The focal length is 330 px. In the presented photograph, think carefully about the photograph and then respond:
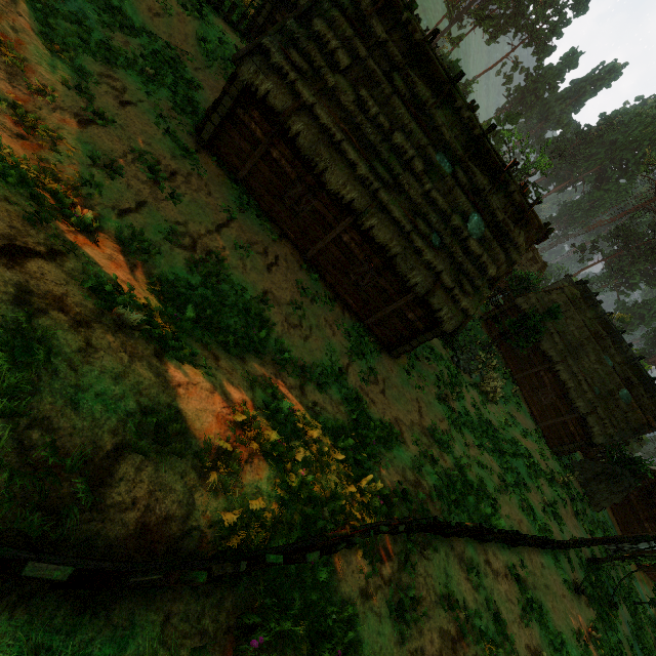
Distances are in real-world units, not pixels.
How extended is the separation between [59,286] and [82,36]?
11.6 meters

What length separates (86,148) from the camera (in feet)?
28.1

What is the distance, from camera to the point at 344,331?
13445 mm

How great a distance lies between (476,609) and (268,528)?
22.9 feet

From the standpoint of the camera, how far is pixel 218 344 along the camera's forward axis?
8352 millimetres

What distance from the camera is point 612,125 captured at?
60.5 meters

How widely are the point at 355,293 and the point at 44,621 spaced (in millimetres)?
12839

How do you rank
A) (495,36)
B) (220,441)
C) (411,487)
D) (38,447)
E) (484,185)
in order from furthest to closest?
(495,36), (484,185), (411,487), (220,441), (38,447)

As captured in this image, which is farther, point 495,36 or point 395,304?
point 495,36

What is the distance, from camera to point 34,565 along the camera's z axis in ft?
6.38

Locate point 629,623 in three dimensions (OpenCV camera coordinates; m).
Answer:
(14.72, 14.42, 15.99)

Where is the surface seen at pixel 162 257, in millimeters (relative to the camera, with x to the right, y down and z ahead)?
(-4392, -1863, 8703)

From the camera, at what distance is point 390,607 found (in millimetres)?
6230

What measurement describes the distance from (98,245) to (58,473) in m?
5.81

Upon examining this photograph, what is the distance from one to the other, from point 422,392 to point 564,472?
1367 cm

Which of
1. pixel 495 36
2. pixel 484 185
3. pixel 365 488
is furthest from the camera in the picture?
pixel 495 36

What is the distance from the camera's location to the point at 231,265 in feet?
34.3

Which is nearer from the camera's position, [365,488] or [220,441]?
[220,441]

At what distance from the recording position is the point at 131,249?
8211mm

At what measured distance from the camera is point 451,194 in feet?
42.4

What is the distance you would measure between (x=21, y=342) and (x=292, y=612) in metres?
4.59

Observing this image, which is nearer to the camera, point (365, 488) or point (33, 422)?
point (33, 422)

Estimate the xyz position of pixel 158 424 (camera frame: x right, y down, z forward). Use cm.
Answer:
(-216, 123, 418)
